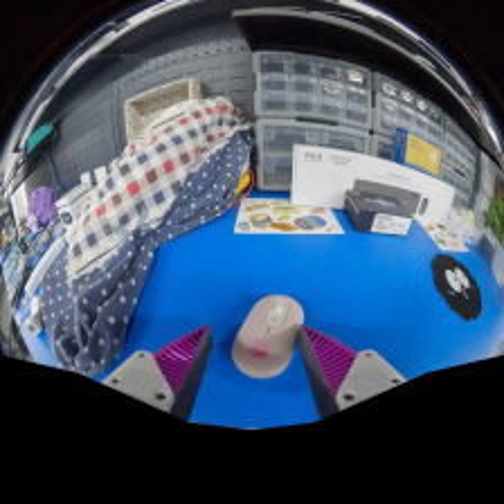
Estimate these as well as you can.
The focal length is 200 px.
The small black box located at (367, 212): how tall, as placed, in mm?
As it sits, the small black box located at (367, 212) is 55 millimetres tall.

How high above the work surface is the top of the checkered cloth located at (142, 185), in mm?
The top of the checkered cloth located at (142, 185) is 242 millimetres above the work surface.

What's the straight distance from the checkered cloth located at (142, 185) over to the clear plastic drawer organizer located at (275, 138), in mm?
distance from the checkered cloth located at (142, 185) to the clear plastic drawer organizer located at (275, 138) is roughly 309 millimetres

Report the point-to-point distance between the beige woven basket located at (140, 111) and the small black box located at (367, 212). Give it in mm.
Straight-line distance, the beige woven basket located at (140, 111) to the small black box located at (367, 212): 752 millimetres.

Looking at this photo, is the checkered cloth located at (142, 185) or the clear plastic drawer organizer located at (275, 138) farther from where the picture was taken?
Comparing how far the checkered cloth located at (142, 185) and the clear plastic drawer organizer located at (275, 138) are from the camera, the farther is the clear plastic drawer organizer.

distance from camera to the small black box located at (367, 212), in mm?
The camera is separated from the small black box located at (367, 212) by 328 millimetres.

